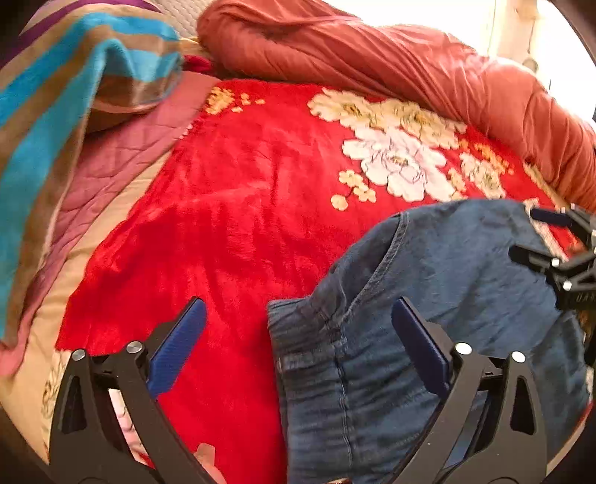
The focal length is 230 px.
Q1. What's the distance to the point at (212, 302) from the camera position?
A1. roughly 150 mm

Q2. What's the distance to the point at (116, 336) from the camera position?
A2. roughly 123 mm

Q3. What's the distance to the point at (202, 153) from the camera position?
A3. roughly 258 mm

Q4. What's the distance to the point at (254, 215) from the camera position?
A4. roughly 195 mm

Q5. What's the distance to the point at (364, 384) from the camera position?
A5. roughly 105 mm

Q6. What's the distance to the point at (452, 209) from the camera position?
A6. roughly 199 mm

